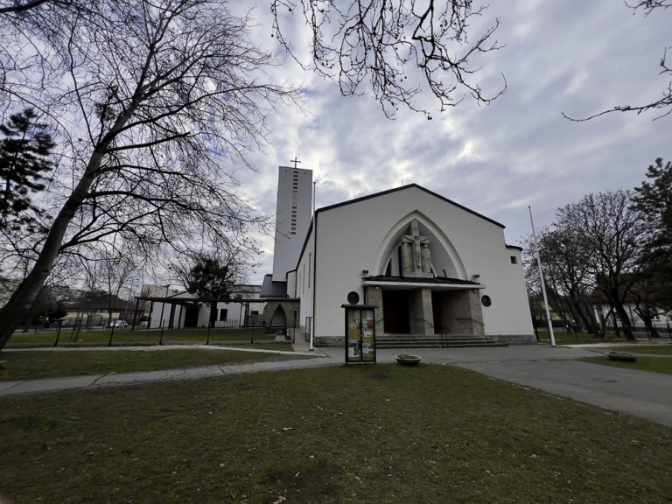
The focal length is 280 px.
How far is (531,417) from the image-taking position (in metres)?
4.75

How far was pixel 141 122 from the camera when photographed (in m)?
5.02

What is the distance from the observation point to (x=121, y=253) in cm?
652

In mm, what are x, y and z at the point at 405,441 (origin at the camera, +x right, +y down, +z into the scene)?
(952, 2592, 3768)

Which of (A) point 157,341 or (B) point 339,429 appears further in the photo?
(A) point 157,341

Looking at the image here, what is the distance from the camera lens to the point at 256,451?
3.42 metres

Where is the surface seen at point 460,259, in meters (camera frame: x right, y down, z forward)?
(9.30, 0.55, 20.55)

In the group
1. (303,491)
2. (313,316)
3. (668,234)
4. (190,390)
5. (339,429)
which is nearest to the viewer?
(303,491)

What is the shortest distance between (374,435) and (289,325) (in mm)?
32458

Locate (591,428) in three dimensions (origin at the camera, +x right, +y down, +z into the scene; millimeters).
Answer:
(4015, 2766, 4320)

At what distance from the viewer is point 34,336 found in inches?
835

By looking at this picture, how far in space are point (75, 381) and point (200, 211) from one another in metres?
5.72

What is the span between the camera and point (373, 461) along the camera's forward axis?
3217 millimetres

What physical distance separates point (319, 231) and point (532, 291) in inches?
1108

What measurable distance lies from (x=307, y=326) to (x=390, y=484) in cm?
1808

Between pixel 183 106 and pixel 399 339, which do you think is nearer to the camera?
pixel 183 106

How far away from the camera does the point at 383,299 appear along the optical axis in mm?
21875

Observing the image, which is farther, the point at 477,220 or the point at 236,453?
the point at 477,220

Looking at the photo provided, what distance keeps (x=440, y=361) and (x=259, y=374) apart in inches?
281

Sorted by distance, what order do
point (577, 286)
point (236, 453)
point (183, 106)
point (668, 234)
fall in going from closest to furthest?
point (236, 453), point (183, 106), point (668, 234), point (577, 286)

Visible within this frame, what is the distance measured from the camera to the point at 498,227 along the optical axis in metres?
21.8

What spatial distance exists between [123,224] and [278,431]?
201 inches

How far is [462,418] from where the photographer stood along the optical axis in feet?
15.4
